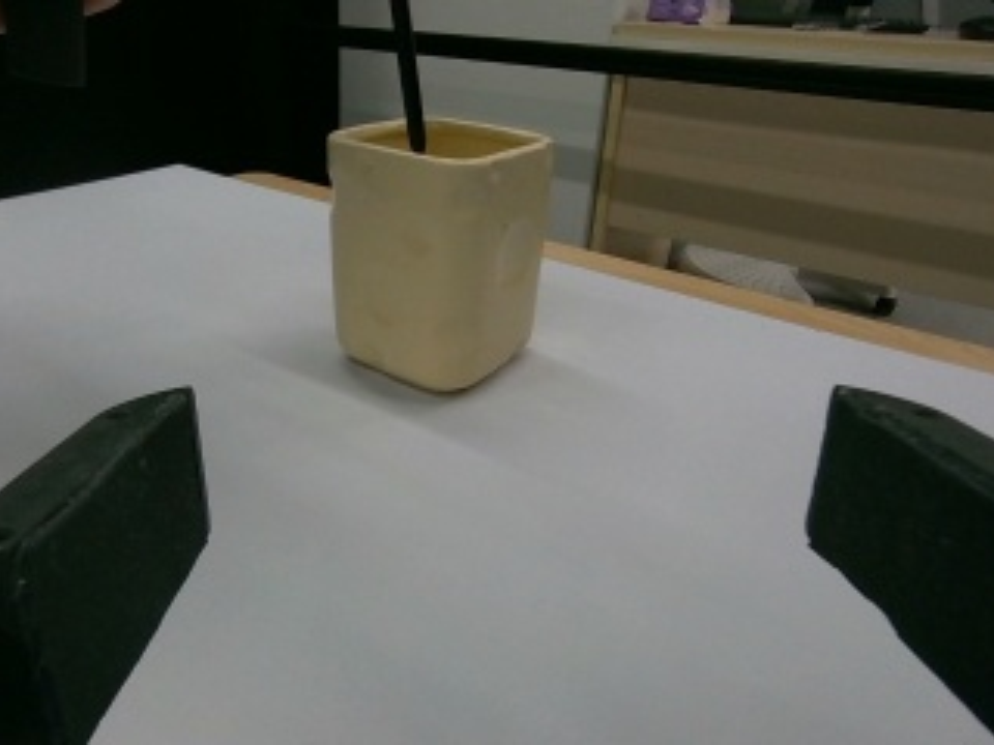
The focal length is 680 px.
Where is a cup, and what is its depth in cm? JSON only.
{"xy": [439, 209], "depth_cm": 26.6}
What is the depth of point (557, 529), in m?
0.241
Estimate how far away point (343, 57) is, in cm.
164.2
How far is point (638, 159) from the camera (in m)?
1.475
